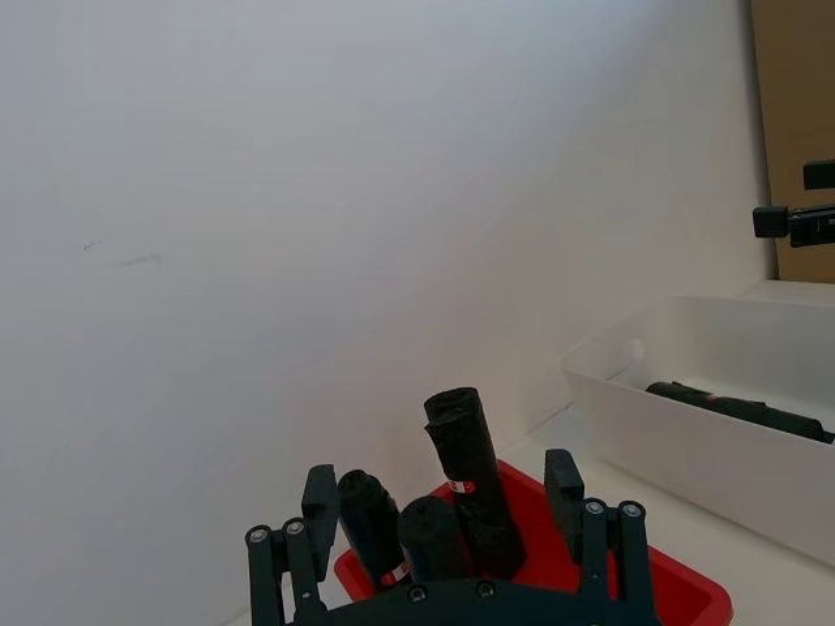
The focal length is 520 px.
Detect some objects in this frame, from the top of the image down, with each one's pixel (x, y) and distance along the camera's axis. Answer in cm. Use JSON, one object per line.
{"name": "brown cardboard sheet", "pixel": [793, 39], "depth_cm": 69.5}
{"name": "black bag roll", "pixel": [457, 428], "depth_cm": 41.0}
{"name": "white plastic bin", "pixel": [778, 485], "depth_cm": 35.9}
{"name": "black bag roll", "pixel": [368, 514], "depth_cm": 34.4}
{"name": "black bag roll", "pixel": [432, 541], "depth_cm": 27.9}
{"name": "red plastic bin", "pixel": [684, 596], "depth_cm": 31.2}

